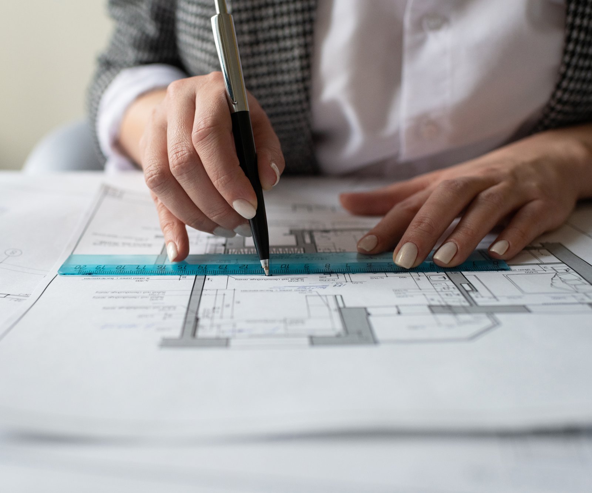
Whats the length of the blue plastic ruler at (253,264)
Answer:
About 21.2 centimetres.
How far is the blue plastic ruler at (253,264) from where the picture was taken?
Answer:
About 29.1 centimetres.
